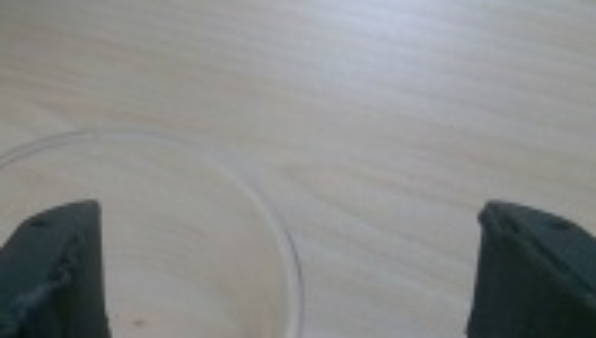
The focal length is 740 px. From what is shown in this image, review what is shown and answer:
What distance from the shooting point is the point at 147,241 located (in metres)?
0.168

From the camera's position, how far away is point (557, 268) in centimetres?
8.4

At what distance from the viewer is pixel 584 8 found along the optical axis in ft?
1.038

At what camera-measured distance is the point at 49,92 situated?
0.276 meters

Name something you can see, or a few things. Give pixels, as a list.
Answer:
- clear plastic cup (198, 295)

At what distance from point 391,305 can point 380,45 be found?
0.116 m

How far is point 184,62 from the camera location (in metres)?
0.289

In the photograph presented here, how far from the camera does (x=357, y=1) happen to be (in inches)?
12.42

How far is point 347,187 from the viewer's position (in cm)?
25.4

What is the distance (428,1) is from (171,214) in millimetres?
195

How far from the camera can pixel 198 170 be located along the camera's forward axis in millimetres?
142

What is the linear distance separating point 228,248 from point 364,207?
0.315ft

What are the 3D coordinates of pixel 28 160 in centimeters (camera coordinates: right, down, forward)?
(-5.0, -0.2, 13.2)

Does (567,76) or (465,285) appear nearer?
(465,285)

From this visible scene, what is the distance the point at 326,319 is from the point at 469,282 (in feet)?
0.152

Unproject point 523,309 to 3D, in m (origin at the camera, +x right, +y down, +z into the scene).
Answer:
(0.026, 0.017, 0.089)

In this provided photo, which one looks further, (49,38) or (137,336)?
(49,38)

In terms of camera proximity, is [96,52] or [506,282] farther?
[96,52]
